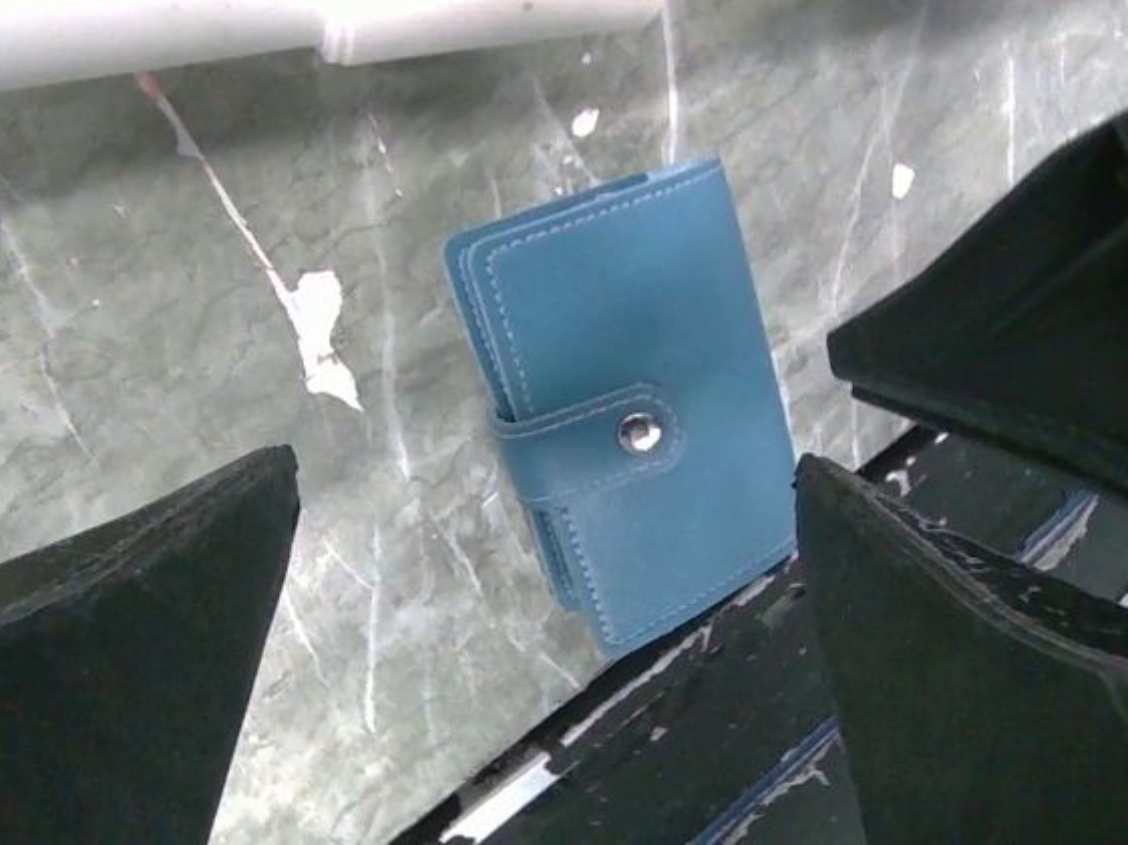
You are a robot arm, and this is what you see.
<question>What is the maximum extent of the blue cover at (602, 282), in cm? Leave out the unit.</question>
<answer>10.6</answer>
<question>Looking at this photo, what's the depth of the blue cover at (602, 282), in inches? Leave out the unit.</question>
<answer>7.6</answer>
